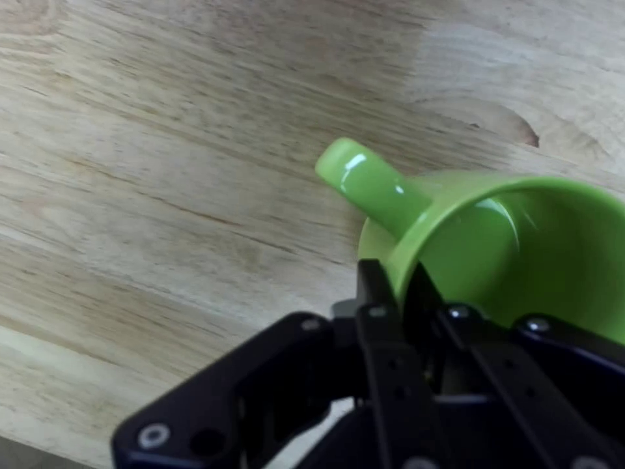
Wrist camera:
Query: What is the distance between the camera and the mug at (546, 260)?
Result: It's 206 millimetres away.
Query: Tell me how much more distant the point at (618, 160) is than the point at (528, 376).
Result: Estimated 175 millimetres.
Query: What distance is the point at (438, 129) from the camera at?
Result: The camera is 270 millimetres from the point at (438, 129).
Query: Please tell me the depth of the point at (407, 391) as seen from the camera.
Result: About 90 millimetres.
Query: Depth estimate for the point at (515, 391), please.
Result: 90 millimetres.
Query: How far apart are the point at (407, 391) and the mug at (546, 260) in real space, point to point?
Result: It comes to 144 millimetres.
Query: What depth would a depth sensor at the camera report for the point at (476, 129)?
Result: Roughly 269 millimetres.
